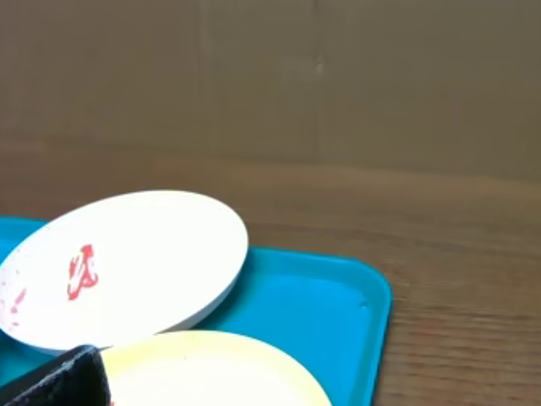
(1) Depth reading at the surface at (x=105, y=130) (mm)? Roughly is fine. Answer in a sentence.
Solution: The estimated depth of the surface at (x=105, y=130) from the camera is 742 mm.
(2) What is the depth value of the surface at (x=405, y=105) (mm)? Roughly is fine. Answer in a sentence.
Solution: As far as I can tell, the surface at (x=405, y=105) is 581 mm from the camera.
(3) Pick the nearer of the surface at (x=206, y=286) and the surface at (x=312, y=100). Answer in a sentence.
Solution: Checking the surface at (x=206, y=286) against the surface at (x=312, y=100), the one with less depth is the surface at (x=206, y=286).
